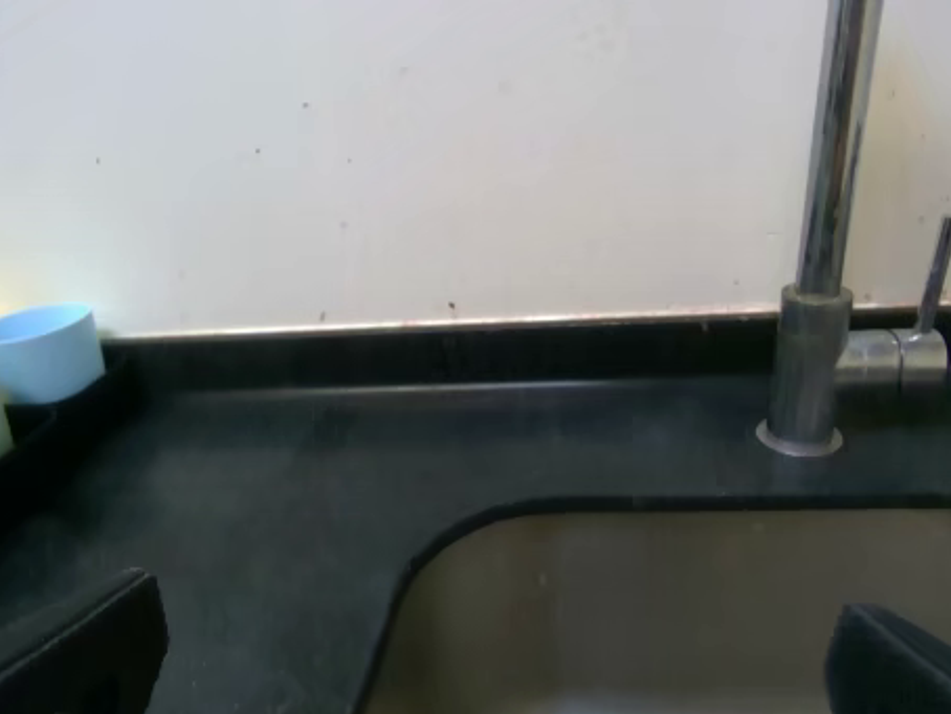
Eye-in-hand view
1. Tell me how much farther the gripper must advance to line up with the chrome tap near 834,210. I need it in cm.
~31.1 centimetres
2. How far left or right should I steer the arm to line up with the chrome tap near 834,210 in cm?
16.5 centimetres to the right
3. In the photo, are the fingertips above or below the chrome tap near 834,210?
below
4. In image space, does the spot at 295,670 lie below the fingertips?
yes
